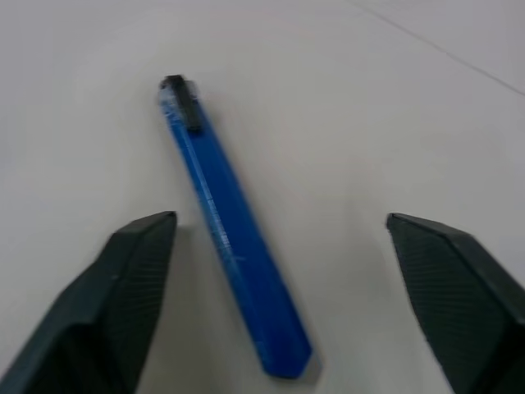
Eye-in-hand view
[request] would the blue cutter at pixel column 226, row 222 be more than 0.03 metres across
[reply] No.
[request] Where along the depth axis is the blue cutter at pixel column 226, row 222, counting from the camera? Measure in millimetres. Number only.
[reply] 98
